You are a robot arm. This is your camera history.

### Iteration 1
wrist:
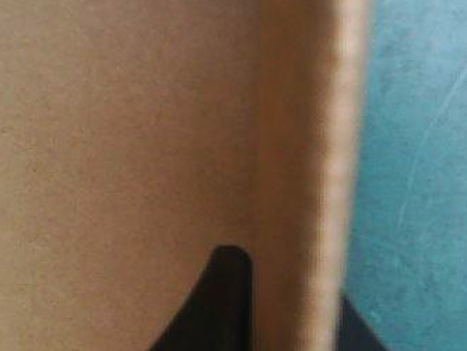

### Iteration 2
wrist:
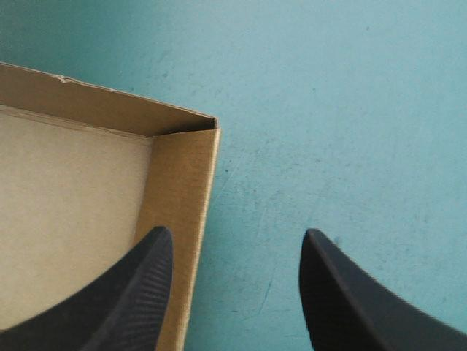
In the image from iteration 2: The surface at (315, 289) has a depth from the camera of 10.3 cm.

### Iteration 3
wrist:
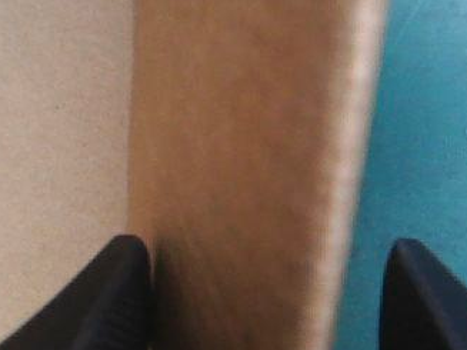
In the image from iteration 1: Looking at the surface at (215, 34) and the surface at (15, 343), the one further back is the surface at (15, 343).
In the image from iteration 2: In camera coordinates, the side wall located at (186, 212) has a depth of 23.0 cm.
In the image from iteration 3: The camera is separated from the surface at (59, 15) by 17.0 cm.
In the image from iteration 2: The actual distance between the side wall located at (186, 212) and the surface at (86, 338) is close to 16.9 cm.
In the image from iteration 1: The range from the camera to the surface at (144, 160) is 18.1 cm.
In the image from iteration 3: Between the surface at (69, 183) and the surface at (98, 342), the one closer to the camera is the surface at (98, 342).
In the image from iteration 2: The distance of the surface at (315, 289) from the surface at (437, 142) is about 31.9 cm.
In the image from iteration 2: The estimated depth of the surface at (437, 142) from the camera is 36.0 cm.
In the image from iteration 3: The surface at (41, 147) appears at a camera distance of 18.2 cm.
